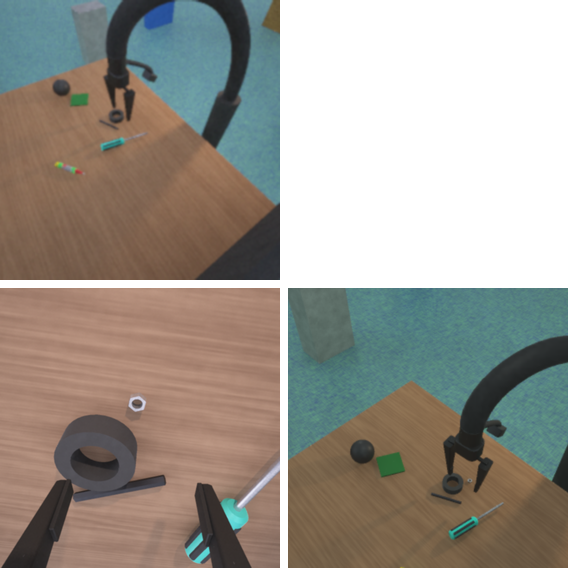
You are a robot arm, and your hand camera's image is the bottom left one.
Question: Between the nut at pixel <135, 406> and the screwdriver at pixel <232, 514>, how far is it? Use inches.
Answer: 4.4 inches

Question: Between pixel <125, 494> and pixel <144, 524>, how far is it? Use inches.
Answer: 1.8 inches

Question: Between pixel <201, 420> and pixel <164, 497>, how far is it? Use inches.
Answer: 3.2 inches

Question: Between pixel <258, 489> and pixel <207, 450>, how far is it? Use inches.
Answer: 1.7 inches

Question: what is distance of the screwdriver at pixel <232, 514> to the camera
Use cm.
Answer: 17.9 centimeters

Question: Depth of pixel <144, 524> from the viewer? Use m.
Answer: 0.226 meters

